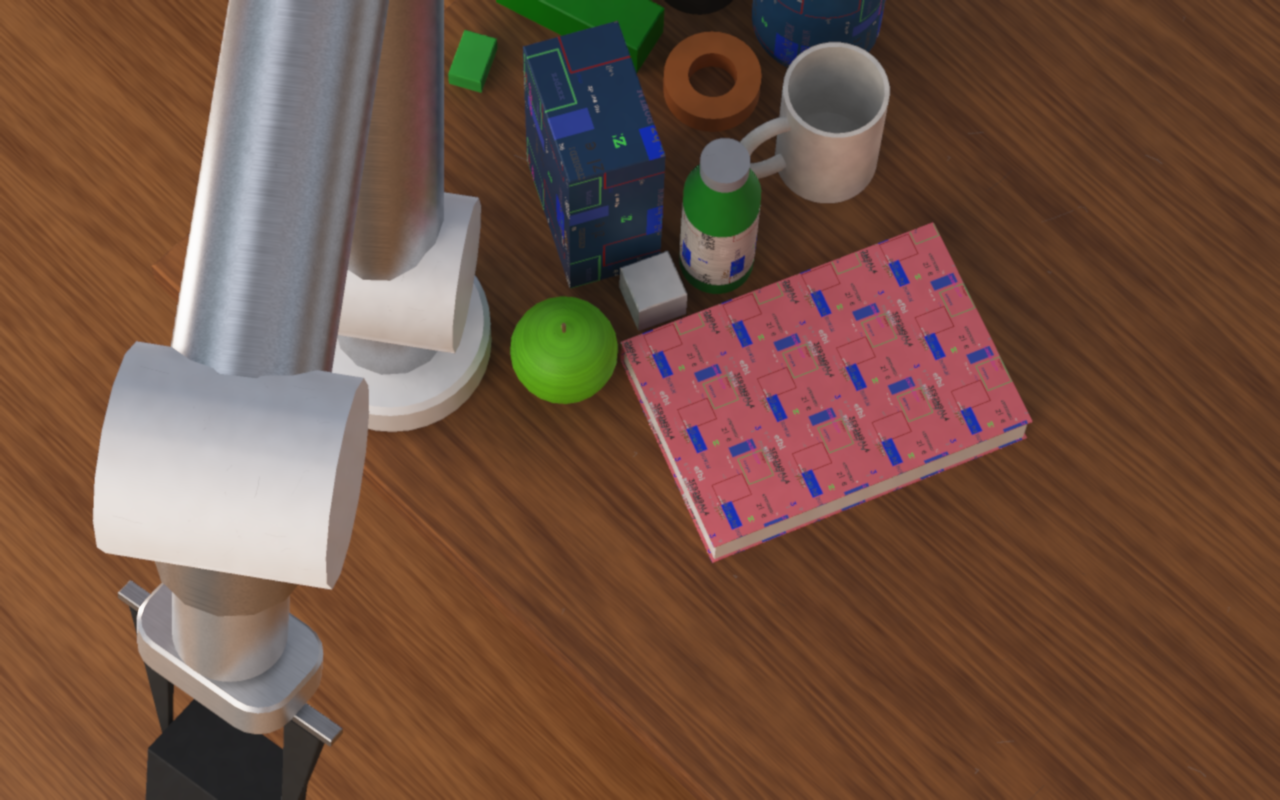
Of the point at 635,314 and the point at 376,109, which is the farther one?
the point at 635,314

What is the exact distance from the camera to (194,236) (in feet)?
4.890

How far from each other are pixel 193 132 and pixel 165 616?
1678 mm

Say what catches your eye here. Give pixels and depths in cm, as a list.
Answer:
- mug [827, 123]: 219.5 cm

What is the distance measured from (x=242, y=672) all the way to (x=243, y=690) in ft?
0.037

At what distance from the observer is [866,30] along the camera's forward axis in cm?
217.3

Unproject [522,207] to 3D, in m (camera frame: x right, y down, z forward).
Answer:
(-0.076, -0.124, 2.174)

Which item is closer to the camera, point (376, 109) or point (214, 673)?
point (214, 673)

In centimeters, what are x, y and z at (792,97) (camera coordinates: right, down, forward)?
(9.7, -19.3, 215.0)

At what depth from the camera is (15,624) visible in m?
3.044

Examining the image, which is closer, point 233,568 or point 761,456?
point 233,568

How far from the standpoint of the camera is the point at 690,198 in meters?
2.058

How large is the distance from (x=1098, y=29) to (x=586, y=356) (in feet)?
1.405

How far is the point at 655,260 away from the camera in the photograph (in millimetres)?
2126

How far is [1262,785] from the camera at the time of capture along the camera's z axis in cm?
204.0

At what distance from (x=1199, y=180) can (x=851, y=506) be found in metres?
0.324

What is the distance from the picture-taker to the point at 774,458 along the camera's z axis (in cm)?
208.1

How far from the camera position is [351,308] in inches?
78.18
